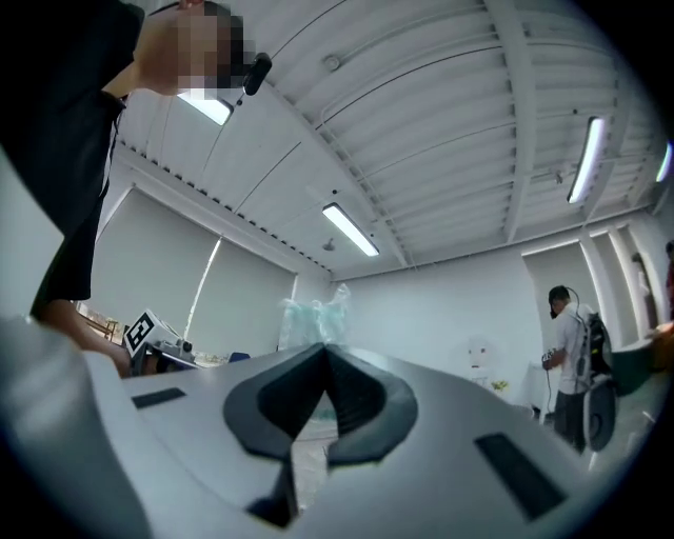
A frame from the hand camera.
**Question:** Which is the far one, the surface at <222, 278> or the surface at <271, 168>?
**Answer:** It's the surface at <222, 278>.

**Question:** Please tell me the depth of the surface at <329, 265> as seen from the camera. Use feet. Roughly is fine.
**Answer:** Roughly 13 feet.

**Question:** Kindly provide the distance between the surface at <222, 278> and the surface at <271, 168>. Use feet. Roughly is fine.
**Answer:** I get 6 feet.

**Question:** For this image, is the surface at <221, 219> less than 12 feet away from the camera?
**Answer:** yes

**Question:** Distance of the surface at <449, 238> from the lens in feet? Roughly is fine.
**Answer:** Maybe 8 feet.

